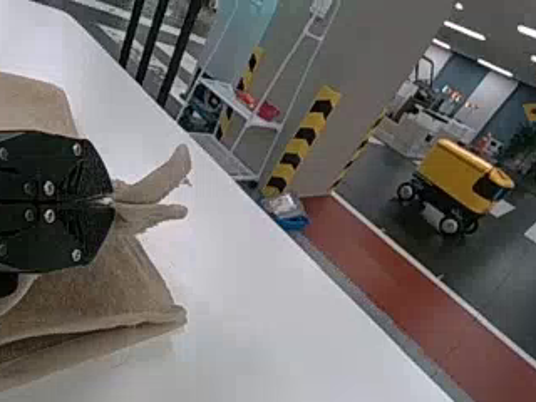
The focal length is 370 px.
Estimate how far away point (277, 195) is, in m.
2.473
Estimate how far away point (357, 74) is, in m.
2.139
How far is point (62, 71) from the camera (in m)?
0.609
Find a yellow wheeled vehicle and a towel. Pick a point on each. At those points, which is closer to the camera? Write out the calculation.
Yellow wheeled vehicle: at (458, 183), depth ≈ 344.6 cm
Towel: at (77, 314), depth ≈ 23.5 cm
Compare the depths: 23.5 < 344.6
Answer: towel
